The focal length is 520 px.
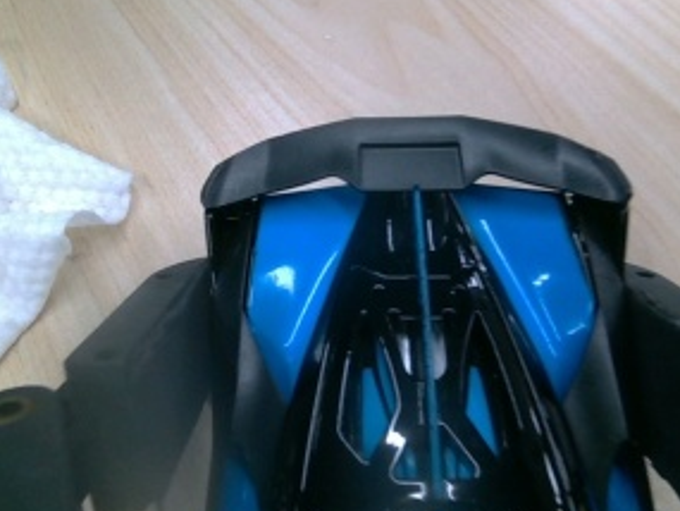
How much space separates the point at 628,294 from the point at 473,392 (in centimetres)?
3.1

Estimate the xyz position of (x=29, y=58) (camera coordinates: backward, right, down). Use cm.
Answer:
(-14.6, -8.7, -5.5)

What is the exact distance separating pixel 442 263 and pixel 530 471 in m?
0.03

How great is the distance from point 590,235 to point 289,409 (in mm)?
48

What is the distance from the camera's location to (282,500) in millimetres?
64

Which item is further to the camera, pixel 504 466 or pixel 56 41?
pixel 56 41

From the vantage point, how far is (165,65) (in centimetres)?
14.3

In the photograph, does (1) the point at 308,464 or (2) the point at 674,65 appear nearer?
(1) the point at 308,464

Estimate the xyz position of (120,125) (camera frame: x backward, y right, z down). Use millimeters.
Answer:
(-134, -56, -33)

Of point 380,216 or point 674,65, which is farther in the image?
point 674,65

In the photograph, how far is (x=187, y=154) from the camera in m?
0.13

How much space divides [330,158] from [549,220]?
0.03 metres

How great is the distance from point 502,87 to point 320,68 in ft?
0.16

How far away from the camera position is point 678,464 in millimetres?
68

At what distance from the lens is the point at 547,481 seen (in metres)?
0.06

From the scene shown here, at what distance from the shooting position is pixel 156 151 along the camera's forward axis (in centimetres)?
13.0

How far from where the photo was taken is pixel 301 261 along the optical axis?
0.237 feet

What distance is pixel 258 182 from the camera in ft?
0.24

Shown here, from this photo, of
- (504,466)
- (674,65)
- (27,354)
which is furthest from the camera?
(674,65)

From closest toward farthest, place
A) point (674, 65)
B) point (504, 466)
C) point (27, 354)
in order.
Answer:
point (504, 466) → point (27, 354) → point (674, 65)

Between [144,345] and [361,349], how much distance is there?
27 mm

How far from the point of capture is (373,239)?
72 mm

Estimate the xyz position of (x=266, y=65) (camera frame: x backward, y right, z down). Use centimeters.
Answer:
(-14.1, -2.0, -5.2)
